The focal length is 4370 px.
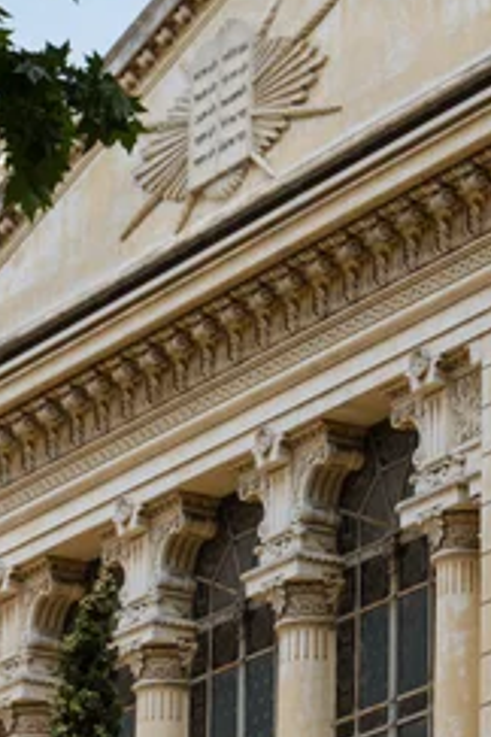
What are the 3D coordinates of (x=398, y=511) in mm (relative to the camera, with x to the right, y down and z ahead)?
(1311, 1220, 37436)

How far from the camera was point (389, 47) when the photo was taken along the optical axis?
39.1m

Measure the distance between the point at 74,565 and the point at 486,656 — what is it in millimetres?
8131

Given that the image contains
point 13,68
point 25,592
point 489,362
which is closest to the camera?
point 13,68

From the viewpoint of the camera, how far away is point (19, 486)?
4350 cm

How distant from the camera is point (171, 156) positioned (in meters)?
42.4

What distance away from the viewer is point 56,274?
44.5 meters

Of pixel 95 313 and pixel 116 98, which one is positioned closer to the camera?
pixel 116 98

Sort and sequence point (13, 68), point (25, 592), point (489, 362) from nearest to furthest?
point (13, 68) < point (489, 362) < point (25, 592)

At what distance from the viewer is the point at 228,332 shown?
39982 millimetres

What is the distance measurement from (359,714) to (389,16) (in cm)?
626

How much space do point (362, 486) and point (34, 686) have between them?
17.8 feet

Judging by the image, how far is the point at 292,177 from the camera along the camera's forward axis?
1552 inches

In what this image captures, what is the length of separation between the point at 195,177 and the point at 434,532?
6.37 m

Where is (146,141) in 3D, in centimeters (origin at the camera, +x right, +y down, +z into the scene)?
(-96, -222, 4270)

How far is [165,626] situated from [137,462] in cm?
173

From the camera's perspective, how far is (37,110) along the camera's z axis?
2261 centimetres

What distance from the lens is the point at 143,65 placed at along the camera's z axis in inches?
1695

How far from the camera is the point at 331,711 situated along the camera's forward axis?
3837 centimetres

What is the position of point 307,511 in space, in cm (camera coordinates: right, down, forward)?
(55, 126, 3868)

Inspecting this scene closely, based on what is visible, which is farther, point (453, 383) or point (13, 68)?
point (453, 383)

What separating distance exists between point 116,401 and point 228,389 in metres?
2.13

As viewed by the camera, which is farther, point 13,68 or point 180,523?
point 180,523
